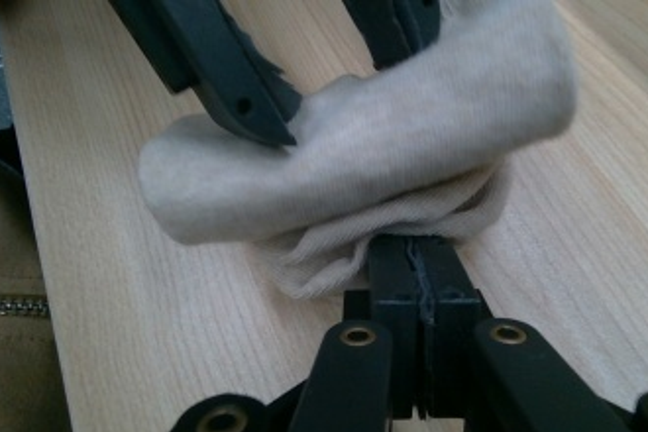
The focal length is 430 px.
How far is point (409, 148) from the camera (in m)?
0.075
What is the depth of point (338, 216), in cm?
7.9
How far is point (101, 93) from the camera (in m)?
0.149
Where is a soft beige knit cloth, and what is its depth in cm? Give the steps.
Location: (393, 169)
Opposite edges: (183, 241), (572, 68)
Span in pixels = √((572 − 183)² + (241 − 68)²) = 426 px
Physical span ≈ 7.6 cm
Depth = focal length × physical span / span in pixels = 430 × 7.6 / 426 = 7.7 cm
